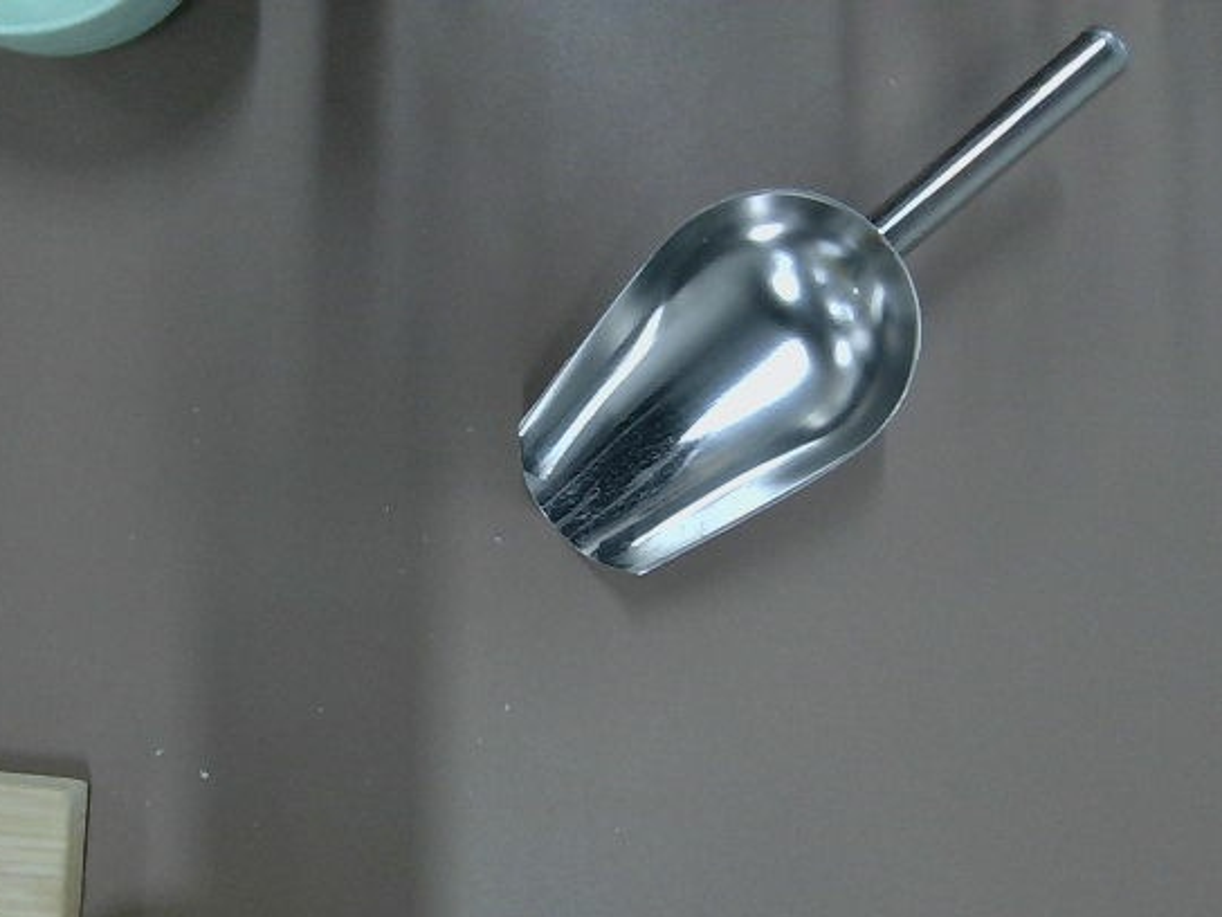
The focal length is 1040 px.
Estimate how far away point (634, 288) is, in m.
0.357
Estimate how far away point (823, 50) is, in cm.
38.7
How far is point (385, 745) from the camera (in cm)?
39.0
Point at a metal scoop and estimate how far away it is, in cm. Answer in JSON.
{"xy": [724, 383], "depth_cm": 36.1}
